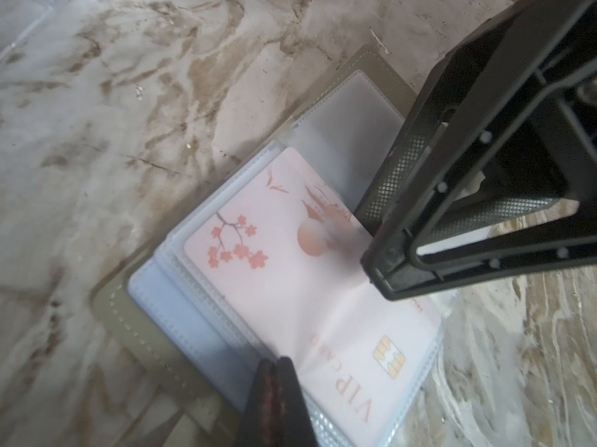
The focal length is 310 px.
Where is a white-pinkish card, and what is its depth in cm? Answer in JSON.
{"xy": [278, 249], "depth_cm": 10.4}
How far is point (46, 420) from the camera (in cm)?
8.0
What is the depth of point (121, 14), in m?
0.13
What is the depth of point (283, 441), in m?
0.07
